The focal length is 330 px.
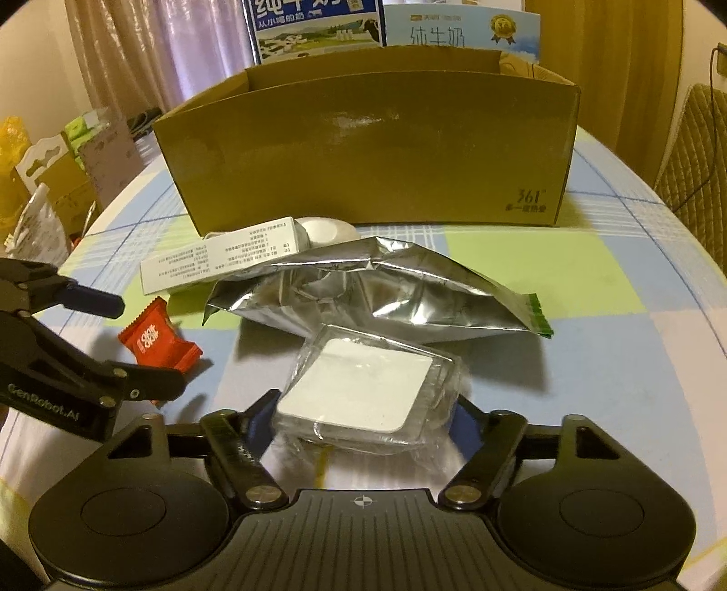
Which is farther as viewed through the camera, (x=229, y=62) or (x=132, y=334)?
(x=229, y=62)

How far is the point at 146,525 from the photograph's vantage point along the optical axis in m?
0.04

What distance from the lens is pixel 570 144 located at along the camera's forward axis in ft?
0.66

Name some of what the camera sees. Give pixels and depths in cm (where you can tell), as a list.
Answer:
- crumpled silver foil pouch [377,291]: 16.6 cm
- clear-wrapped white square block [364,391]

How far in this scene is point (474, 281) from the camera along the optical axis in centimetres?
15.1

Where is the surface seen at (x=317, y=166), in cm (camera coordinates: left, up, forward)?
(3.5, 11.4, 24.3)

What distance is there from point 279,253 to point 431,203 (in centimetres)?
13.0

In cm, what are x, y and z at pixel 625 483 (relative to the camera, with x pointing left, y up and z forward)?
(-5.5, -3.5, 4.8)

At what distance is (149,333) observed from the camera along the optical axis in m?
0.19

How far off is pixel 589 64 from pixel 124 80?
1.98 meters

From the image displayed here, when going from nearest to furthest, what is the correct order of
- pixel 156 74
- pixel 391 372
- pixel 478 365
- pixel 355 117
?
pixel 391 372, pixel 478 365, pixel 355 117, pixel 156 74

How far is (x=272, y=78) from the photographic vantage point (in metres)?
0.35

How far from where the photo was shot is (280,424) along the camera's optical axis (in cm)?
11.6

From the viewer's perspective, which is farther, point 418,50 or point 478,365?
point 418,50

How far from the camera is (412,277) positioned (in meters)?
0.16

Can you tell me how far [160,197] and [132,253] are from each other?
13.4cm

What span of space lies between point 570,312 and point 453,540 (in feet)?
0.66

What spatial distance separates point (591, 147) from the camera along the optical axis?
386mm
